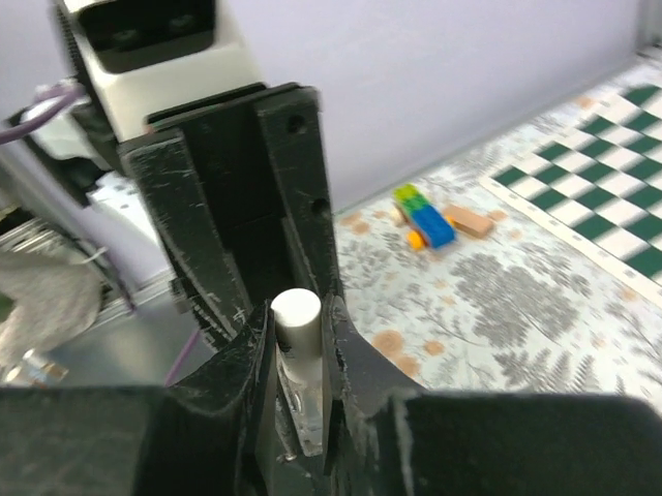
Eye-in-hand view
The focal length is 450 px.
| extra depth of the spot at pixel (109,190) over the spot at pixel (378,388) (centimetres) | 40.4 |
| the cap near (295,313) camera distance (centimetres) | 13.1 |
| straight-line distance the cap near (295,313) to the spot at pixel (109,190) (centimetres) | 42.9 |
